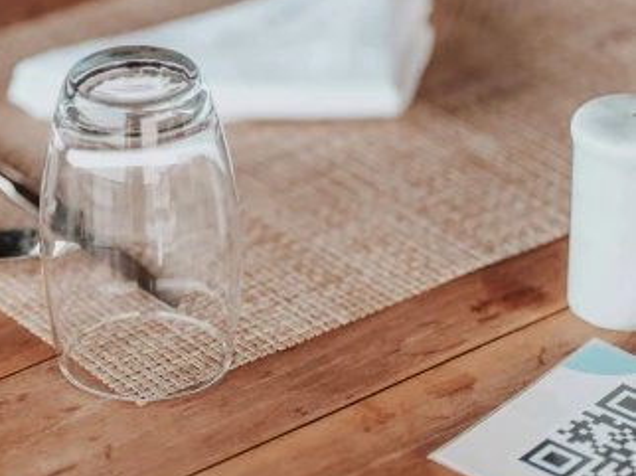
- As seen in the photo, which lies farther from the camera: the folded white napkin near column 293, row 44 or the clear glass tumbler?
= folded white napkin
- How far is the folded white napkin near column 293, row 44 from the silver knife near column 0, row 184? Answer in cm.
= 14.4
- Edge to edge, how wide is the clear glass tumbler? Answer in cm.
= 6.7
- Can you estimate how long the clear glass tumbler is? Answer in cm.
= 12.4
